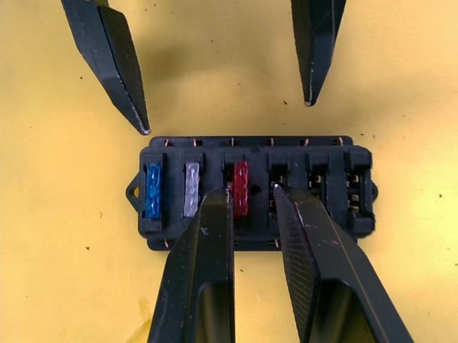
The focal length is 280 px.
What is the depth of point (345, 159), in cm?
11.2
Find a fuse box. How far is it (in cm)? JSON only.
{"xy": [254, 193], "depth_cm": 11.3}
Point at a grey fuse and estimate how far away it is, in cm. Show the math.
Pixel: (192, 189)
Opposite edges: (190, 217), (192, 162)
Size in pixels = √((192 − 190)² + (217 − 162)²) = 55 px
Physical size ≈ 2.1 cm
Distance = focal length × physical size ÷ size in pixels = 280 × 2.1 ÷ 55 = 10.7 cm
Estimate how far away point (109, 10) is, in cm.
10.3
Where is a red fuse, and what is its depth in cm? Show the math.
Pixel: (240, 189)
Opposite edges: (240, 161), (240, 217)
Size in pixels = 217 − 161 = 56 px
Physical size ≈ 2.2 cm
Distance = focal length × physical size ÷ size in pixels = 280 × 2.2 ÷ 56 = 11.0 cm
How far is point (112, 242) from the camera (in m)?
0.128
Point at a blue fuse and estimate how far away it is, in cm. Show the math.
Pixel: (153, 190)
Opposite edges: (152, 218), (154, 163)
Size in pixels = √((154 − 152)² + (218 − 163)²) = 55 px
Physical size ≈ 2.2 cm
Distance = focal length × physical size ÷ size in pixels = 280 × 2.2 ÷ 55 = 11.2 cm
